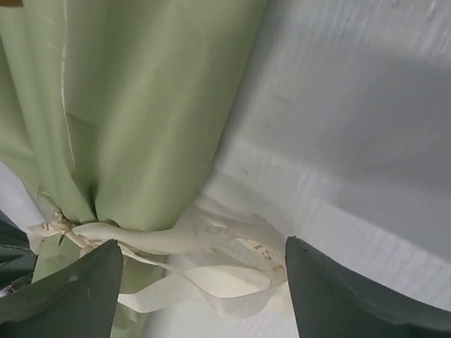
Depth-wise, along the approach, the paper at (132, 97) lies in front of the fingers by 6 cm.
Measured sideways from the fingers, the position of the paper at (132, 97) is 3 cm to the left.
